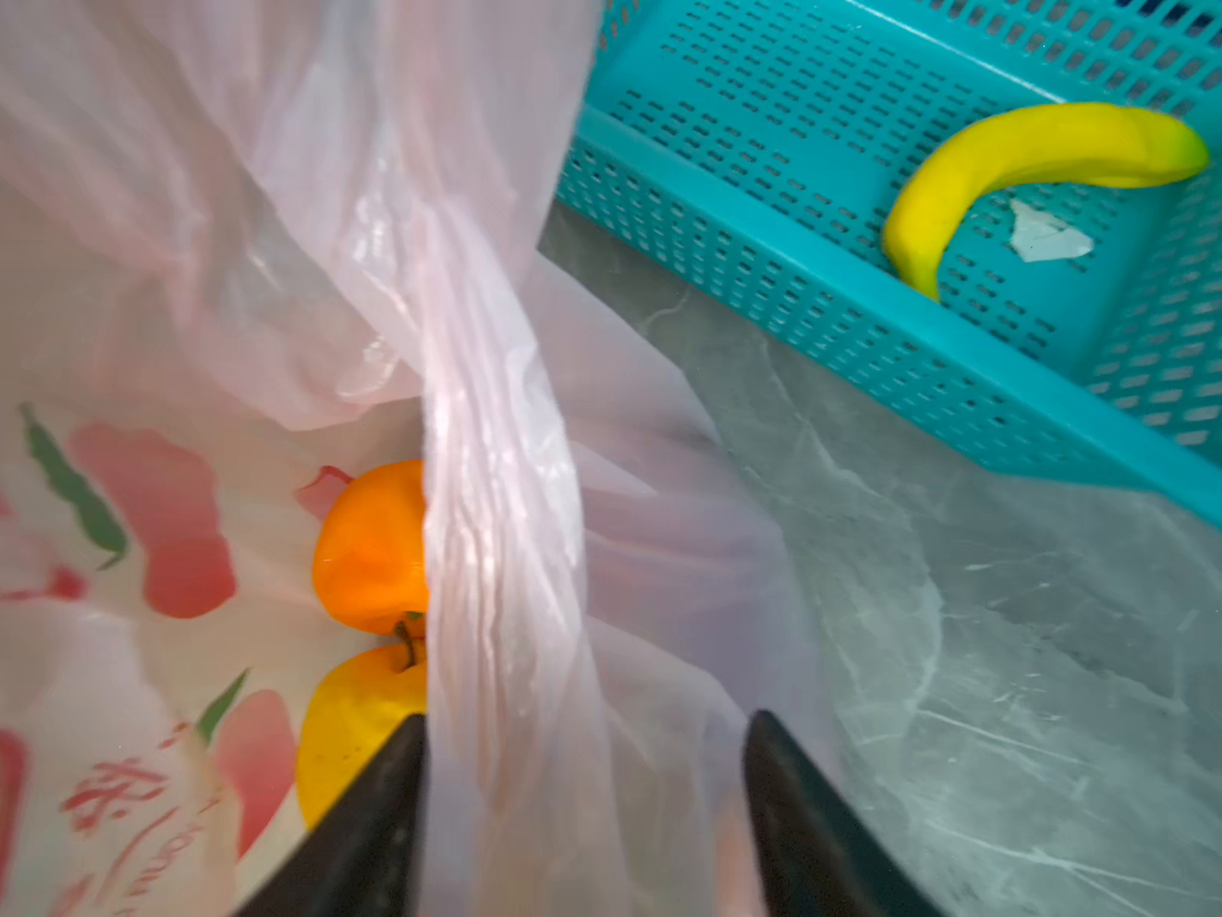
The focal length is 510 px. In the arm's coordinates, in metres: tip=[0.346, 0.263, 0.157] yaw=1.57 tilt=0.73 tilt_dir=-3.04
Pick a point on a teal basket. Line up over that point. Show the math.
Teal basket: at (1143, 364)
Spot straight below the gripper: (615, 650)
Gap right in the image ≈ 0.221 m
Gap up in the image ≈ 0.106 m
Image right, in the arm's axes = (cos(yaw), sin(yaw)) = (cos(1.57), sin(1.57)) = (0.001, 1.000)
Image up, in the arm's axes = (-sin(yaw), cos(yaw)) = (-1.000, 0.001)
Move = gap right × image right + gap up × image up = 0.221 × (0.001, 1.000) + 0.106 × (-1.000, 0.001) = (-0.106, 0.221) m
New position = tip + move = (0.346, 0.263) + (-0.106, 0.221) = (0.240, 0.484) m
Distance to move = √((-0.106)² + 0.221²) = 0.245 m
Lined up before moving (within 0.02 m)? 0.245 ≥ 0.02, so no
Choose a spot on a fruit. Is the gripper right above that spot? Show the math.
Fruit: at (1103, 144)
Spot straight below the gripper: (615, 650)
Gap right in the image ≈ 0.232 m
Gap up in the image ≈ 0.209 m
Image right, in the arm's axes = (cos(yaw), sin(yaw)) = (cos(1.57), sin(1.57)) = (0.001, 1.000)
Image up, in the arm's axes = (-sin(yaw), cos(yaw)) = (-1.000, 0.001)
Move = gap right × image right + gap up × image up = 0.232 × (0.001, 1.000) + 0.209 × (-1.000, 0.001) = (-0.209, 0.232) m
New position = tip + move = (0.346, 0.263) + (-0.209, 0.232) = (0.137, 0.495) m
Distance to move = √((-0.209)² + 0.232²) = 0.312 m
Lined up (within 0.02 m)? 0.312 ≥ 0.02, so no
